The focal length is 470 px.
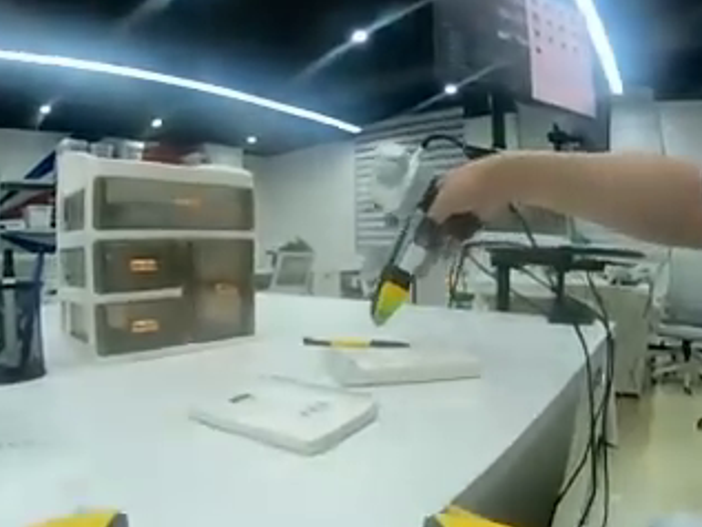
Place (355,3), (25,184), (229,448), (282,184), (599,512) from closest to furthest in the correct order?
(229,448), (599,512), (355,3), (25,184), (282,184)

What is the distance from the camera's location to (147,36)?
322.6cm

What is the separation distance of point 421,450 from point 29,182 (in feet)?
18.084

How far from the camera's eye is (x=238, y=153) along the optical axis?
6.229 m

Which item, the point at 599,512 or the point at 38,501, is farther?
the point at 599,512

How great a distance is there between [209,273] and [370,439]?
0.348m

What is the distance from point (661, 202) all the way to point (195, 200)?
51.0cm

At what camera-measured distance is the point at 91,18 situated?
9.090 ft

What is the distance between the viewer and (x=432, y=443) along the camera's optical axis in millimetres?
273

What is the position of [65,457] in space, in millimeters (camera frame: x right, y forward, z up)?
(-161, 214, -111)

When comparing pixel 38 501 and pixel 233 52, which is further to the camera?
pixel 233 52

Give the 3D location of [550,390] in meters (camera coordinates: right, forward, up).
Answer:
(0.181, 0.380, -0.108)

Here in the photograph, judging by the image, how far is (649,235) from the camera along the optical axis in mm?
396

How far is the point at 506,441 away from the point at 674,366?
3748 mm

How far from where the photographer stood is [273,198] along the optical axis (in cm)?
629.0

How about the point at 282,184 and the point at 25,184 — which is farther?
the point at 282,184

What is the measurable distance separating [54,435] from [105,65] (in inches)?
158.26

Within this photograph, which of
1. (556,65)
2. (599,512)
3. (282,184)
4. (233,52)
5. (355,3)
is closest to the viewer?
(556,65)

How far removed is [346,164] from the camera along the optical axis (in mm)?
5819

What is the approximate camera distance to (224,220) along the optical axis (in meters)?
0.571

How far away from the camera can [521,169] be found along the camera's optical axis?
0.467 m

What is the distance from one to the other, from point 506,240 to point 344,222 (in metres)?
4.873

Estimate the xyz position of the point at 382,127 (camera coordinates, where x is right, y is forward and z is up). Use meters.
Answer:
(0.413, 5.618, 1.676)
